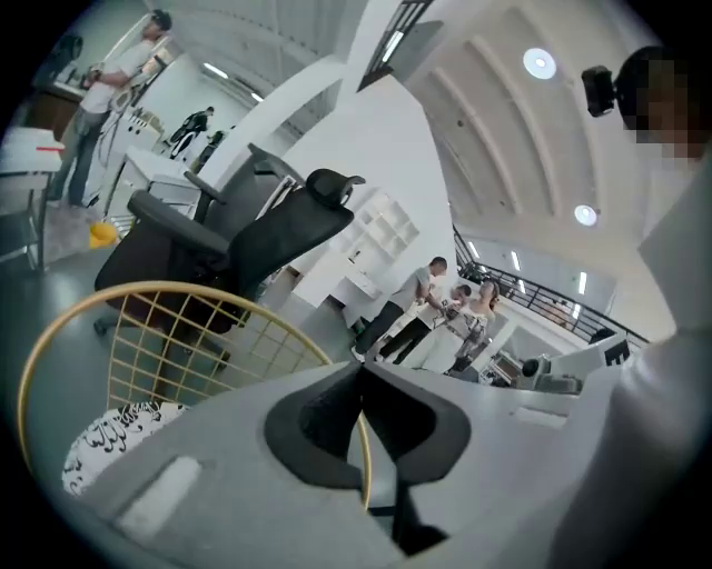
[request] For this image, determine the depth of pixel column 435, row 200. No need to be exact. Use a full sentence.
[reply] Pixel column 435, row 200 appears at a camera distance of 8 feet.
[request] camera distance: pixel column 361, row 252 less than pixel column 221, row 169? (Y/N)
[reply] N
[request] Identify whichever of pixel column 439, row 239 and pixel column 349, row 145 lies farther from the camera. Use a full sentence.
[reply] Of pixel column 439, row 239 and pixel column 349, row 145, the camera is farther from pixel column 439, row 239.
